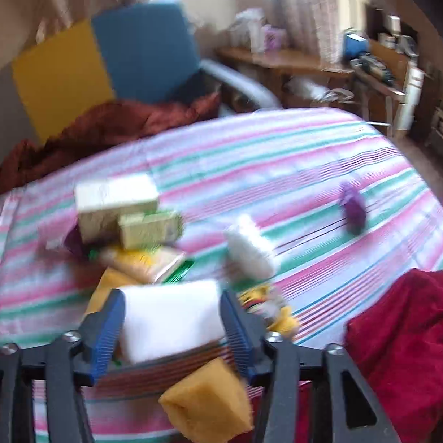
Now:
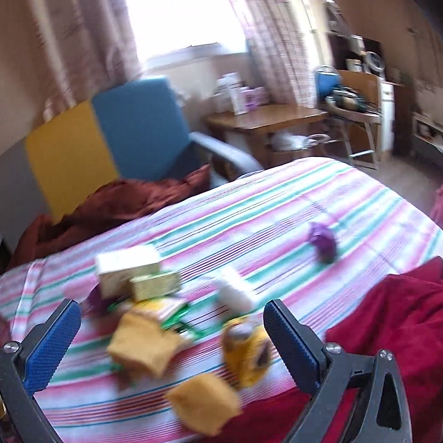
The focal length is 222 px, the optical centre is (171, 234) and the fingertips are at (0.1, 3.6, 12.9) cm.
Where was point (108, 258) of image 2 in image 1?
[90, 191]
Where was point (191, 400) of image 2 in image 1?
[196, 414]
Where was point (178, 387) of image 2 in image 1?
[176, 392]
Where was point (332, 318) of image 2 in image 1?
[354, 305]
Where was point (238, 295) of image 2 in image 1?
[255, 253]
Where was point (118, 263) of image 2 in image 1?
[103, 198]
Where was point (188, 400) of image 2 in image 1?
[190, 410]
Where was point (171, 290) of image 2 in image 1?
[170, 236]
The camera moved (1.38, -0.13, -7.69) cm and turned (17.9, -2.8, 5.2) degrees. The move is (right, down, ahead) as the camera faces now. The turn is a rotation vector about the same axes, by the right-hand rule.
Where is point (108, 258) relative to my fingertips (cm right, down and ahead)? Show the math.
In image 1: (90, 191)
Lens distortion: too large to triangulate
Estimated depth ≈ 32.8 cm
Right of the camera ≈ -9.6 cm
Down from the camera ≈ 3.7 cm
From the fingertips = (right, down, depth) - fingertips = (-9.6, 3.7, 32.8) - (0.1, 3.6, 12.9) = (-9.7, 0.1, 19.9) cm
Between the fingers? no
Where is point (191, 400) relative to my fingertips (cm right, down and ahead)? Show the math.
In image 1: (196, 414)
Lens distortion: large, but it mostly cancels out here
With the camera's turn undone = (196, 414) rotated by (-17.9, 2.8, -5.2) degrees = (248, 573)
Shift in y = 573 - 400 = 173 px
Pixels from centre = 573 - 234 = 339 px
Depth = (focal length · move down - pixels from centre · move ahead) / shift = (222 · (-0.13) - 339 · (-7.69)) / 173 = (-28.86 - (-2606.91)) / 173 = 2578.05 / 173 = 14.9 cm
Right of the camera ≈ 1.7 cm
Down from the camera ≈ 14.1 cm
From the fingertips = (right, down, depth) - fingertips = (1.7, 14.1, 14.9) - (0.1, 3.6, 12.9) = (1.6, 10.5, 2.0) cm
Between the fingers? no
